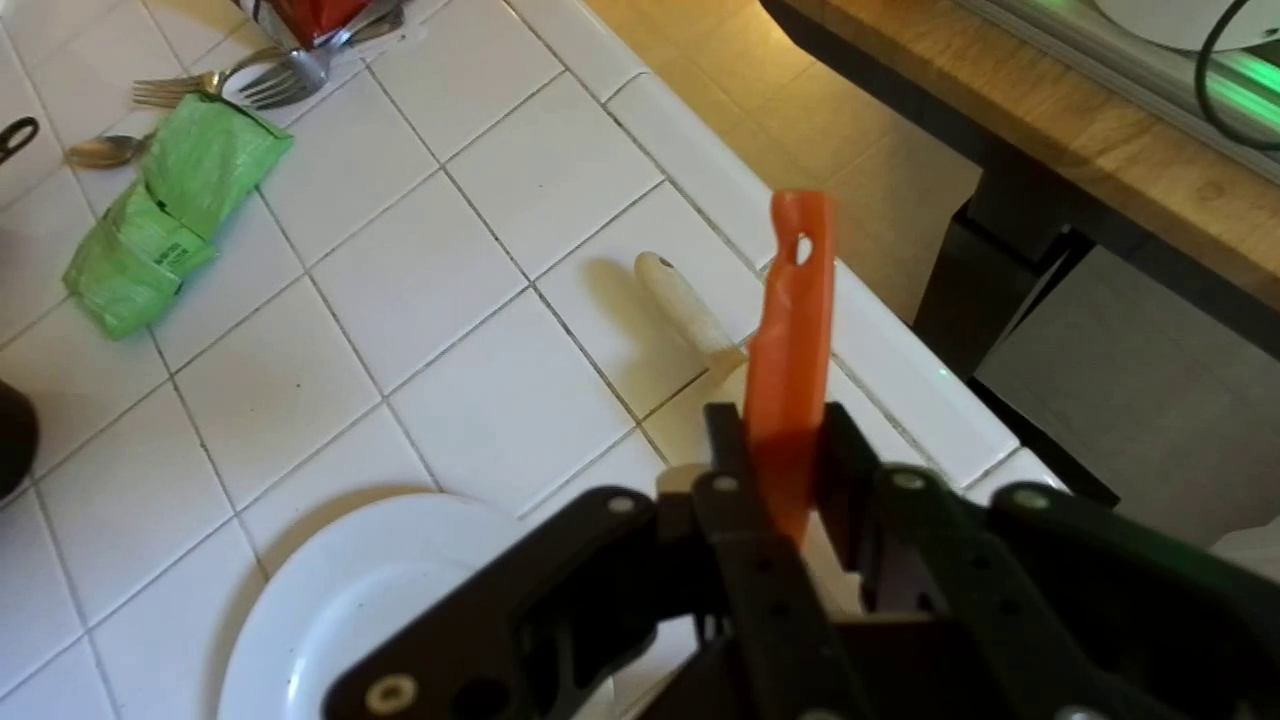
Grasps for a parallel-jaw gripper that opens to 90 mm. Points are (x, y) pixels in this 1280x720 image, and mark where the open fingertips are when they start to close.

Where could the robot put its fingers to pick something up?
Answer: [[108, 186], [122, 133]]

